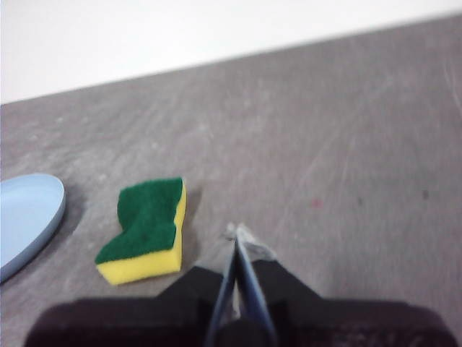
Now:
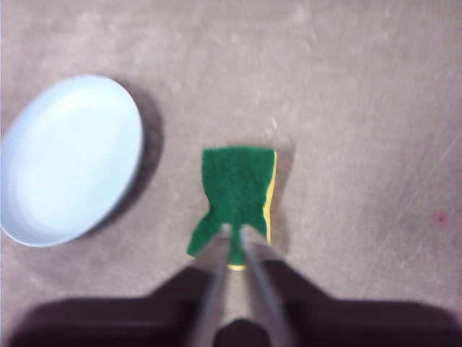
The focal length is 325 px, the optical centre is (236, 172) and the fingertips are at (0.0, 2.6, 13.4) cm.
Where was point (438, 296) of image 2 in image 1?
[329, 247]
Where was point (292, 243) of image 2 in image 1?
[202, 249]
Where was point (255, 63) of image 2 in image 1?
[170, 154]
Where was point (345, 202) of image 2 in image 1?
[244, 211]
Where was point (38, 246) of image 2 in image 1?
out of view
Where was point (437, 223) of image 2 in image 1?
[314, 206]
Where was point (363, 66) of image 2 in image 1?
[246, 143]
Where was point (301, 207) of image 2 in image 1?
[209, 223]
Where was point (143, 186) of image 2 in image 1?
[56, 248]
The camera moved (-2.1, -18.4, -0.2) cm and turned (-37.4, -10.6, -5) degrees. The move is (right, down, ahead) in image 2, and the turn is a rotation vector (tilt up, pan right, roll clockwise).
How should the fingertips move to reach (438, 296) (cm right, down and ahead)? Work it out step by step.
Match in image 1: (329, 247)
Lens distortion: small
Corrected for the turn = (329, 247) rotated by (37.4, 10.6, 5) degrees = (411, 34)
Parallax in y = 34 - 296 = -262 px
Pixels from centre = 34 - 172 = -138 px
Depth = (focal length * move down - pixels from centre * move ahead) / parallax = (325 * (-18.4) - (-138) * (-0.2)) / (-262) = (-5980 - 27.6) / (-262) = -6007.6 / (-262) = 22.9 cm
Right of the camera = (x - centre x) * depth / focal length = (438 - 236) * 22.9 / 325 = 14.2 cm
Down from the camera = (y - centre y) * depth / focal length = (296 - 172) * 22.9 / 325 = 8.7 cm
Offset = (right, down, depth) - fingertips = (14.2, 8.7, 22.9) - (0.0, 2.6, 13.4) = (14.2, 6.1, 9.5) cm
Between the fingers? no
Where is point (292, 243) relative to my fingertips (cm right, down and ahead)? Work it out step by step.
Match in image 1: (202, 249)
Lens distortion: small
Corrected for the turn = (202, 249) rotated by (37.4, 10.6, 5) degrees = (267, 26)
Parallax in y = 26 - 243 = -217 px
Pixels from centre = 26 - 172 = -146 px
Depth = (focal length * move down - pixels from centre * move ahead) / parallax = (325 * (-18.4) - (-146) * (-0.2)) / (-217) = (-5980 - 29.2) / (-217) = -6009.2 / (-217) = 27.7 cm
Right of the camera = (x - centre x) * depth / focal length = (292 - 236) * 27.7 / 325 = 4.8 cm
Down from the camera = (y - centre y) * depth / focal length = (243 - 172) * 27.7 / 325 = 6.1 cm
Offset = (right, down, depth) - fingertips = (4.8, 6.1, 27.7) - (0.0, 2.6, 13.4) = (4.8, 3.5, 14.3) cm
Between the fingers? no
